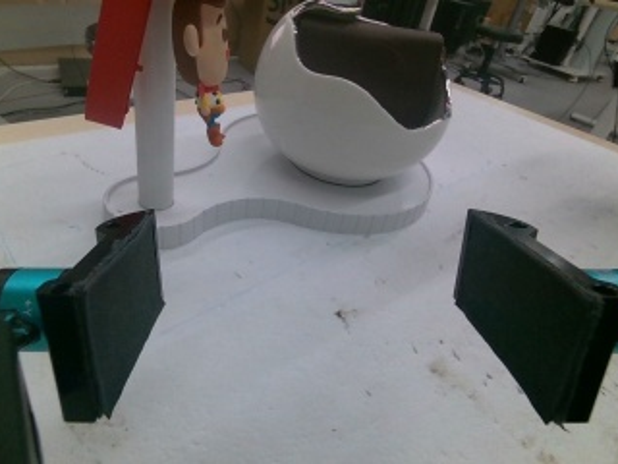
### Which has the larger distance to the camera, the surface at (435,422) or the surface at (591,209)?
surface at (591,209)

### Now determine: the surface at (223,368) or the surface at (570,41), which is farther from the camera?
surface at (570,41)

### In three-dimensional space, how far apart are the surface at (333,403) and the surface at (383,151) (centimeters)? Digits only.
15.0

